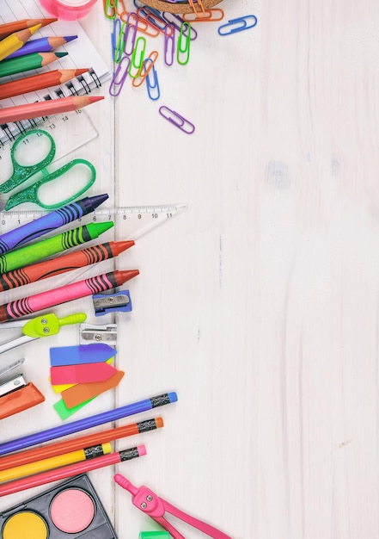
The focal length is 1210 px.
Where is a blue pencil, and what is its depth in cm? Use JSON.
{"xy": [42, 45], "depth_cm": 77.4}
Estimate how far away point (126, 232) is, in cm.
80.1
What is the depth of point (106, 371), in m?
0.795
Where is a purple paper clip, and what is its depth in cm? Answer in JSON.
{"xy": [128, 32], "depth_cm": 80.2}
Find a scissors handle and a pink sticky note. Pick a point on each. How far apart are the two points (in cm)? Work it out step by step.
Scissors handle: pixel (49, 177), depth ≈ 78.8 cm
Pink sticky note: pixel (81, 373), depth ≈ 79.3 cm
Offset across the image ≈ 12.9 cm
Depth offset = 79.3 − 78.8 = 0.5 cm
Total distance = √(offset across the image² + depth offset²) = √(12.9² + 0.5²) = 12.9 cm
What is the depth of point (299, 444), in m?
0.810
